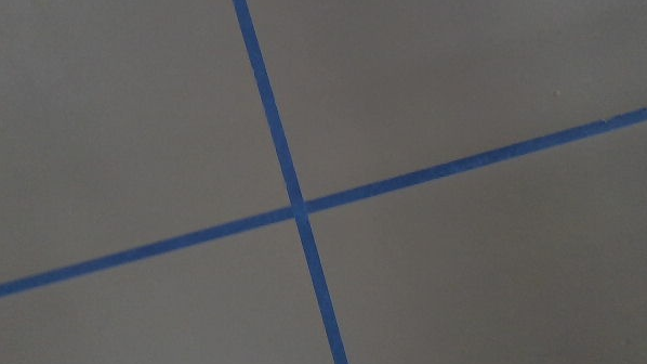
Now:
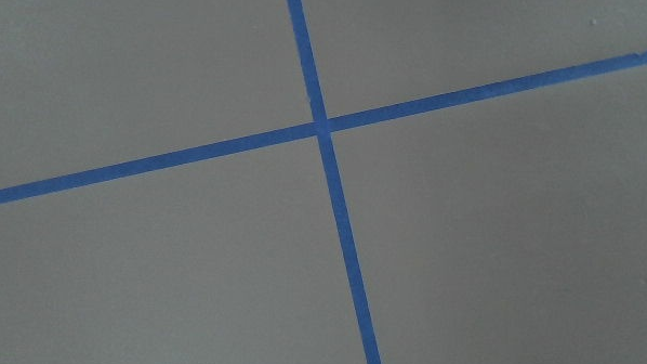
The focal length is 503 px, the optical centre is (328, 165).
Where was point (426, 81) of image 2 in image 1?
[397, 160]
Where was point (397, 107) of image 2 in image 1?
[370, 187]
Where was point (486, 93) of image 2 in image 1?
[455, 168]
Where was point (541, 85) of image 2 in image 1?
[509, 157]
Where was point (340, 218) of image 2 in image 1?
[321, 296]
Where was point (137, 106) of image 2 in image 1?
[125, 200]
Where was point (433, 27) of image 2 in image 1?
[400, 108]
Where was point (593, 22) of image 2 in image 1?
[556, 93]
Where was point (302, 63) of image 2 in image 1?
[277, 150]
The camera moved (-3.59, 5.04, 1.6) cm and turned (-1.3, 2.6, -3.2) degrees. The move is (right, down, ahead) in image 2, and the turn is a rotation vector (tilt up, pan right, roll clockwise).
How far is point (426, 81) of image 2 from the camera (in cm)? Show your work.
Match in image 1: (397, 160)
Lens distortion: small
With the camera's turn undone = (397, 160) rotated by (1.3, -2.6, 3.2) degrees = (374, 152)
Parallax in y = 152 - 81 = 71 px
Pixels from centre = 152 - 165 = -13 px
Depth = (focal length * move down - pixels from centre * move ahead) / parallax = (503 * 5.04 - (-13) * 1.6) / 71 = (2535.12 - (-20.8)) / 71 = 2555.92 / 71 = 36.0 cm
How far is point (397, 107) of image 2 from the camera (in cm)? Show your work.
Match in image 1: (370, 187)
Lens distortion: small
With the camera's turn undone = (370, 187) rotated by (1.3, -2.6, 3.2) degrees = (346, 177)
Parallax in y = 177 - 107 = 70 px
Pixels from centre = 177 - 165 = 12 px
Depth = (focal length * move down - pixels from centre * move ahead) / parallax = (503 * 5.04 - 12 * 1.6) / 70 = (2535.12 - 19.2) / 70 = 2515.92 / 70 = 35.9 cm
